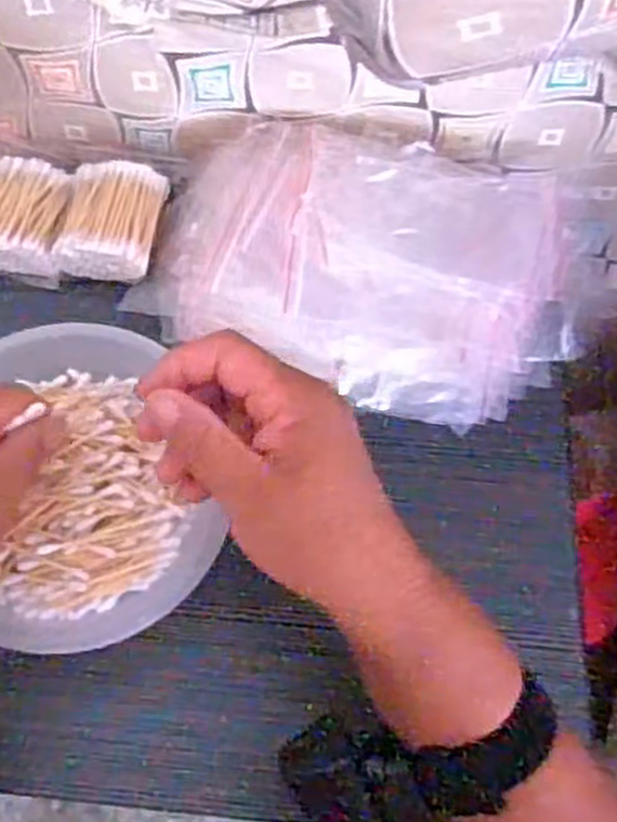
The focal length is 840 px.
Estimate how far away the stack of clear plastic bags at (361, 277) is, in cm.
50.6
